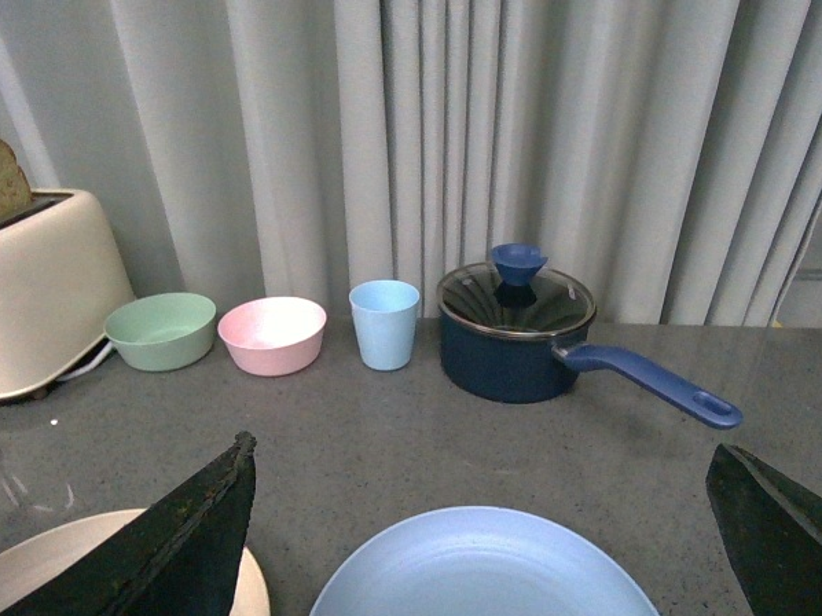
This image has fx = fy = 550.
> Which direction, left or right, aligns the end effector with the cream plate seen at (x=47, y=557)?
left
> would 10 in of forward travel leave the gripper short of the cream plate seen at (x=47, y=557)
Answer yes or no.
no
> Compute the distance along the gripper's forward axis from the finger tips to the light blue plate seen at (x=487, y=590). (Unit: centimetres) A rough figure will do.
16
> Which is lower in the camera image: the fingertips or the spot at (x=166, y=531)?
the spot at (x=166, y=531)
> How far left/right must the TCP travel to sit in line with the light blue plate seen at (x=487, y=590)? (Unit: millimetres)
29 to the right
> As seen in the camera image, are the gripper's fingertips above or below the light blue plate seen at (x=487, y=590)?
above
